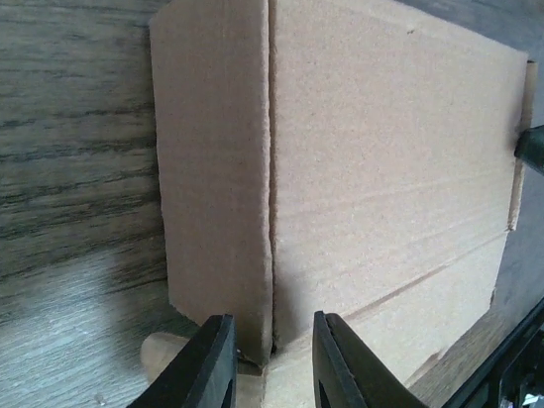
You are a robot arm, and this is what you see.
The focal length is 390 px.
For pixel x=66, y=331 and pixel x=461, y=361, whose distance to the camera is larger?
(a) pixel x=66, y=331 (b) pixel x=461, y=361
b
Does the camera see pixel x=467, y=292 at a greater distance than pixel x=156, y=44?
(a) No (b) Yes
b
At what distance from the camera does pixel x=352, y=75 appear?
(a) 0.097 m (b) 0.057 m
a
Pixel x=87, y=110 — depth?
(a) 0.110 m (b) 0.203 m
a
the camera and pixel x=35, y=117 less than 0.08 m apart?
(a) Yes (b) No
b
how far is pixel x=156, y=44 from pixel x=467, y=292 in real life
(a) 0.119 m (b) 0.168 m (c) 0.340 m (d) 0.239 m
b
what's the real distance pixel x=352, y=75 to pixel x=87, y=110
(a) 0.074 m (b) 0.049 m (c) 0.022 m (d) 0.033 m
a
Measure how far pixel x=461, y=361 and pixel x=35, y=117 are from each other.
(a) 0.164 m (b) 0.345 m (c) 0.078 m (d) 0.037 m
b
